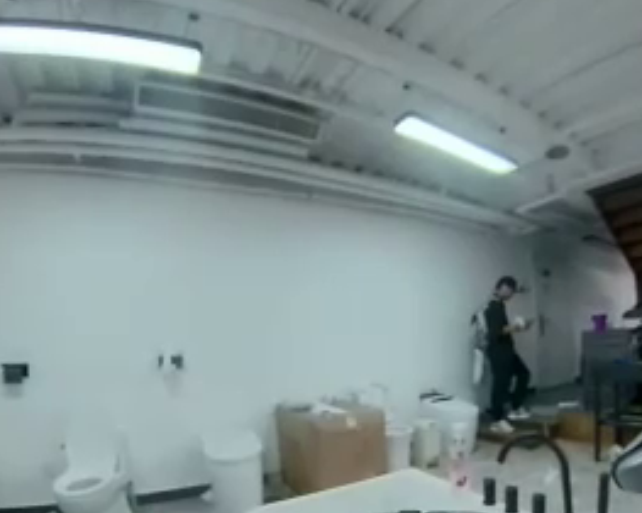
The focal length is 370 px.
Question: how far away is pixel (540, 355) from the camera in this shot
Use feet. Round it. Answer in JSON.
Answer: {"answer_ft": 15}

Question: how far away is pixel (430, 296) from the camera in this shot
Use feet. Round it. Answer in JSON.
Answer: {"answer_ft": 13}

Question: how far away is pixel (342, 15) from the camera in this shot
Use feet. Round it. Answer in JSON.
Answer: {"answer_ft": 6}

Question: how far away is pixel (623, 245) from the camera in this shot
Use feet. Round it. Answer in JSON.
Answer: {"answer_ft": 12}

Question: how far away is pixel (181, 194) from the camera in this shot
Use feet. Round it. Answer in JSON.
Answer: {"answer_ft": 10}

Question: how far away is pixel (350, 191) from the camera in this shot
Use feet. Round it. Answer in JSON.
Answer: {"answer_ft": 11}

